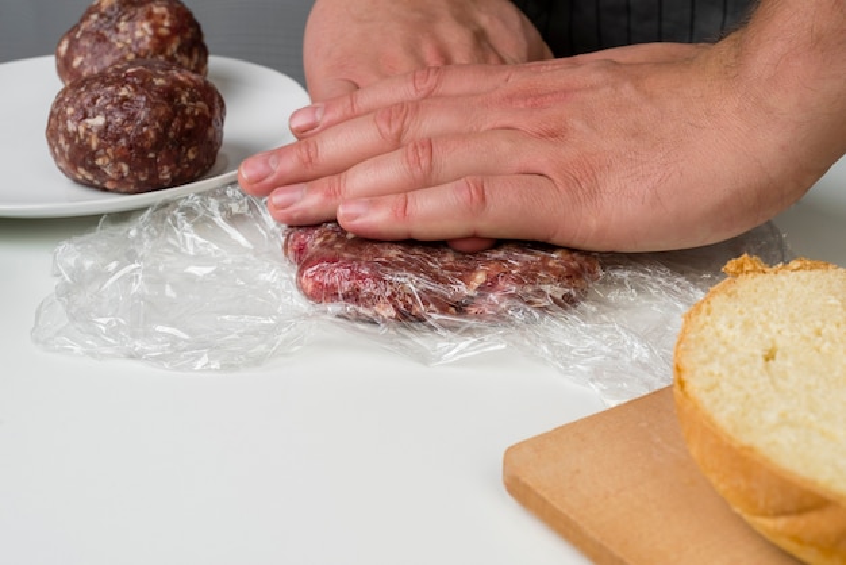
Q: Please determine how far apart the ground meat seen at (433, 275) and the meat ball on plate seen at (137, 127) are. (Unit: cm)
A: 15.4
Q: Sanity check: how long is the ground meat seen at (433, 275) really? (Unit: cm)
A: 11.1
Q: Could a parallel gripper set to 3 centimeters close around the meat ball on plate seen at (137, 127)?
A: Nope.
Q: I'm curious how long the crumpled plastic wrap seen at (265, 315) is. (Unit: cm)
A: 26.9
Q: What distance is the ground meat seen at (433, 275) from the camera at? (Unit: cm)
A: 61.9
